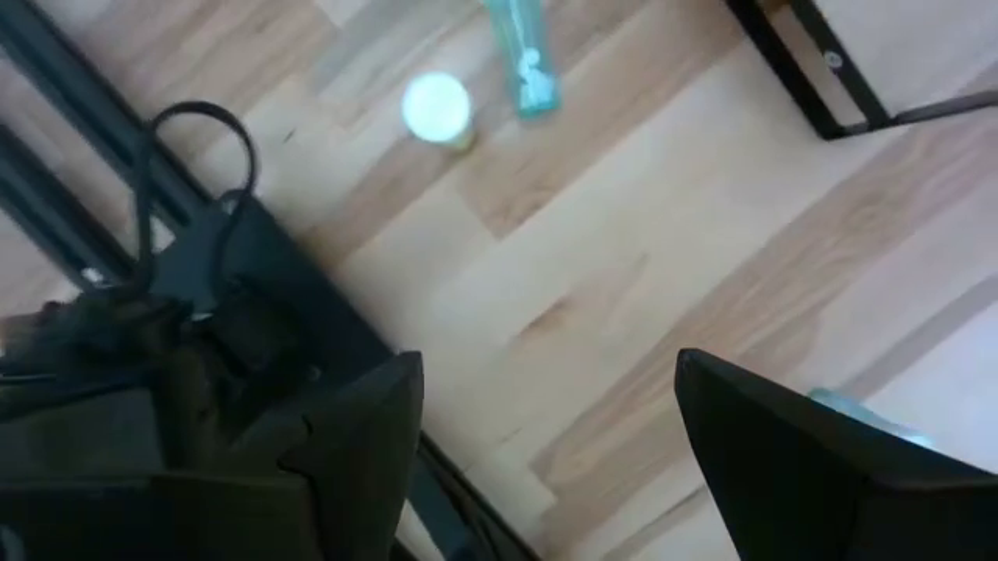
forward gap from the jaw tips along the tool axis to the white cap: 10.9 cm.
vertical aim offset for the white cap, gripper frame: Up 5.6 cm.
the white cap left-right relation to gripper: Left.
